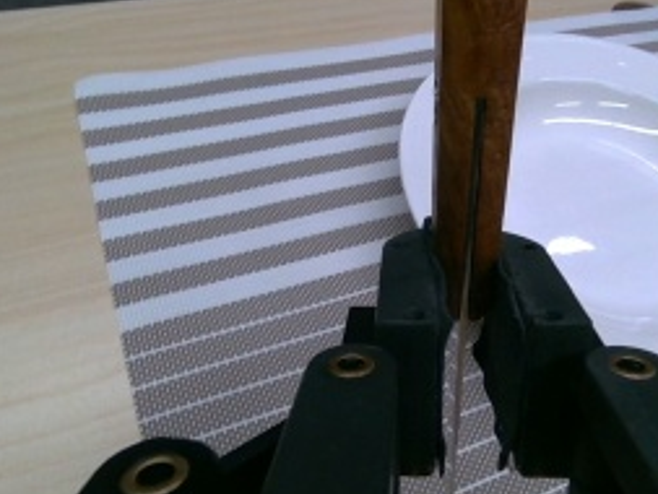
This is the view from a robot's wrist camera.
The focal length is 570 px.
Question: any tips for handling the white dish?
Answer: Hold it by the rim, gently

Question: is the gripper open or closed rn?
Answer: It's closed on the thing it's holding.

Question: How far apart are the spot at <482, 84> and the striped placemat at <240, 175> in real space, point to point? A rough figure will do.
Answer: 21 cm

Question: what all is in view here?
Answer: A wooden-handled utensil in a black gripper, a white plate, a striped placemat and a light wood table.

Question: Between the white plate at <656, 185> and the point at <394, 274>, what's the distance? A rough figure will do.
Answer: 25 cm

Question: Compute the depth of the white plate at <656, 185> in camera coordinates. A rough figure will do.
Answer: 27 cm

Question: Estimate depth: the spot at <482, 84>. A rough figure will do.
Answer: 8 cm

